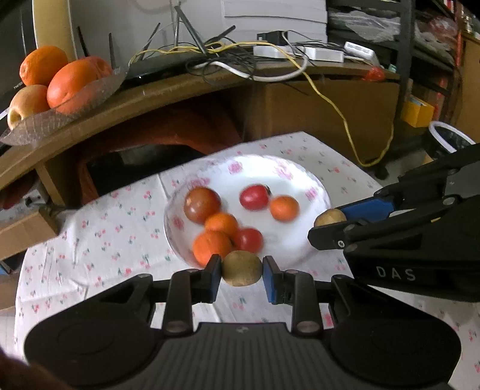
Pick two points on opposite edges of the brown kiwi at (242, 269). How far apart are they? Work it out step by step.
Actual size ≈ 2.5 cm
Endpoints: (242, 250), (242, 286)
Size in pixels = 286 − 250 = 36 px
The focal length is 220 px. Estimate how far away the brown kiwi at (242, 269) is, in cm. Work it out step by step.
Depth = focal length × actual size / size in pixels = 220 × 2.5 / 36 = 15.3 cm
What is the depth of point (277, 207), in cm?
23.9
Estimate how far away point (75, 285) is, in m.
0.209
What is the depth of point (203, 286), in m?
0.104
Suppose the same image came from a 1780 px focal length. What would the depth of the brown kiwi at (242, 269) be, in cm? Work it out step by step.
Depth = focal length × actual size / size in pixels = 1780 × 2.5 / 36 = 123.6 cm
